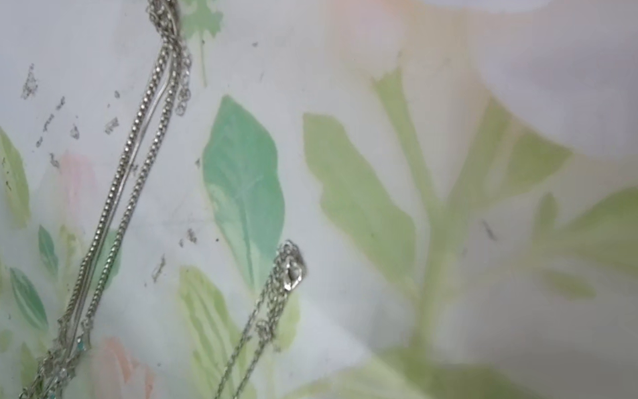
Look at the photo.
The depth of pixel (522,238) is 97 millimeters.
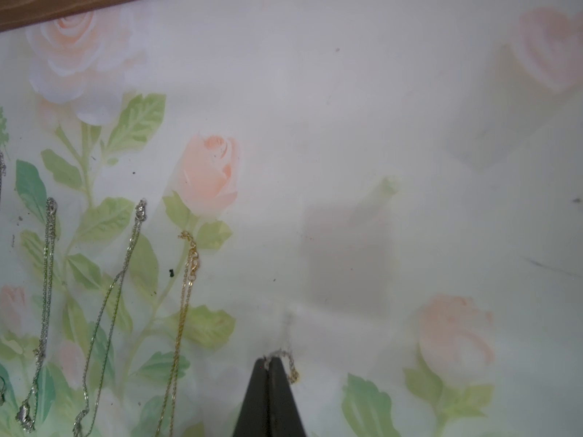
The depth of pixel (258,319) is 151 millimeters.
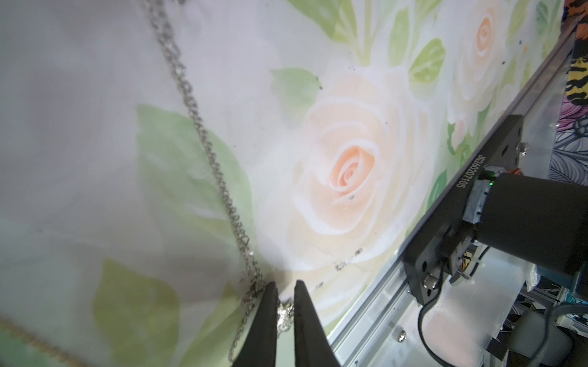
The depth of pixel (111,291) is 65 millimeters.
